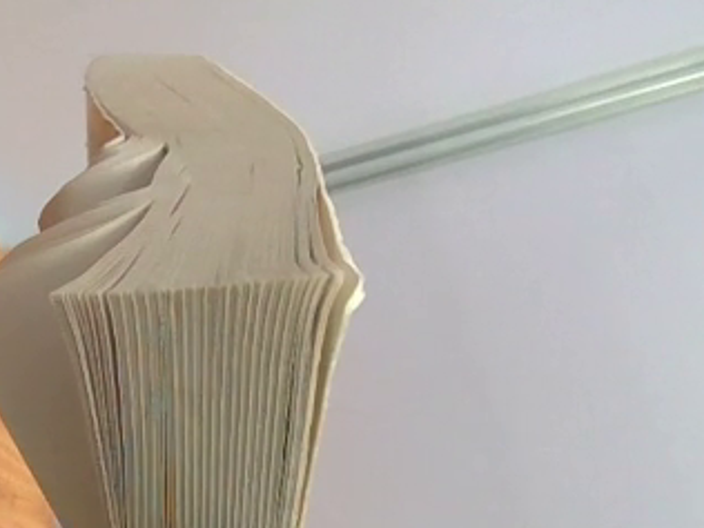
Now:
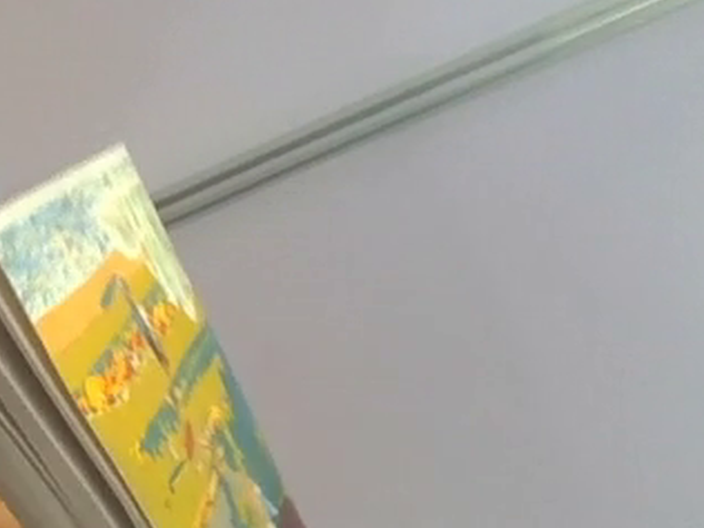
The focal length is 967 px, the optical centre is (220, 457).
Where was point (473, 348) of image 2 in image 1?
[443, 397]
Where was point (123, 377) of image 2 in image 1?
hidden
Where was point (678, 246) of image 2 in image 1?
[643, 323]
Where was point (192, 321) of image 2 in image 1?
hidden
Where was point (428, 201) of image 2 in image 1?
[413, 251]
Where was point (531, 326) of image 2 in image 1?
[500, 382]
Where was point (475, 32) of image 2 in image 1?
[475, 96]
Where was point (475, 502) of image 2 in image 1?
out of view
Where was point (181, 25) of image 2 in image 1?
[204, 49]
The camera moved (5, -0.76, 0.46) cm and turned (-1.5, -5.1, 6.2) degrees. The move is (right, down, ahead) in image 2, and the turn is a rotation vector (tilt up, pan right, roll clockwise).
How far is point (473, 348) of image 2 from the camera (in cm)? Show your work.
Same point in image 1: (443, 397)
Lens distortion: small
With the camera's turn undone = (443, 397) rotated by (1.5, 5.1, -6.2) degrees = (527, 341)
Shift in x = 527 - 473 = 54 px
Pixels from centre = 527 - 220 = 307 px
Depth = (focal length * move right - pixels from centre * move ahead) / shift = (967 * 5 - 307 * 0.46) / 54 = (4835 - 141.22) / 54 = 4693.78 / 54 = 86.9 cm
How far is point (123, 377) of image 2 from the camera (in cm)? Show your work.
Same point in image 1: hidden, so can't triangulate
Depth: about 25.7 cm
